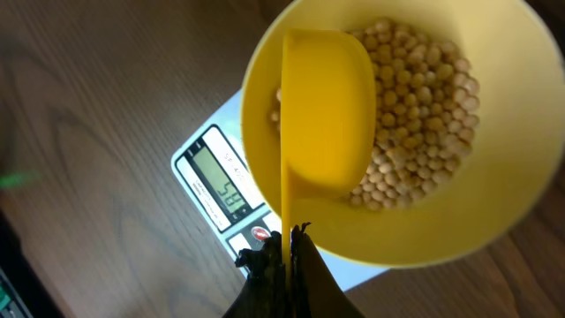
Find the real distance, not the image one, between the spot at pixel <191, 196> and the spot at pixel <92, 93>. 5.5 inches
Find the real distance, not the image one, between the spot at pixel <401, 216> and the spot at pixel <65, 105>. 12.1 inches
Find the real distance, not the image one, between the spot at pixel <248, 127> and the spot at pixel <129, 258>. 8.8 inches
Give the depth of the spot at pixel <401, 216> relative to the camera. 5.7 inches
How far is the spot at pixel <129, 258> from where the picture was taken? 10.9 inches
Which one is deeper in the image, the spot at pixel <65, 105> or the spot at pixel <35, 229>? the spot at pixel <35, 229>
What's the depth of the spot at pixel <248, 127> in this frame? 5.3 inches
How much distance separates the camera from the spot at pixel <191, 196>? 8.9 inches
